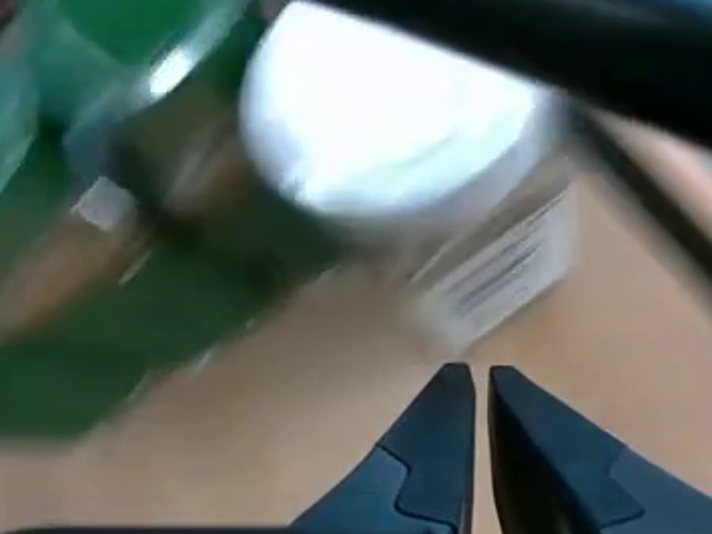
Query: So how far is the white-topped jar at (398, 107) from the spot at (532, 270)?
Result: 9cm
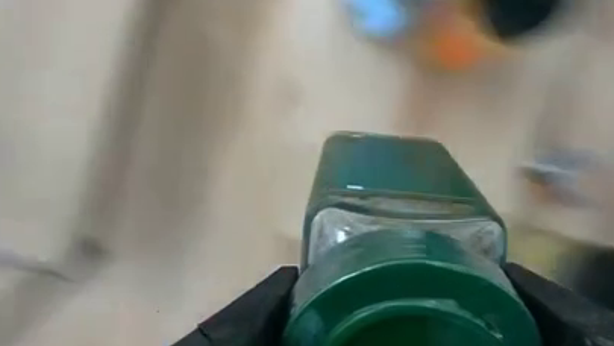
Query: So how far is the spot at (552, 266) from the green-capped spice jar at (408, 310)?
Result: 26cm
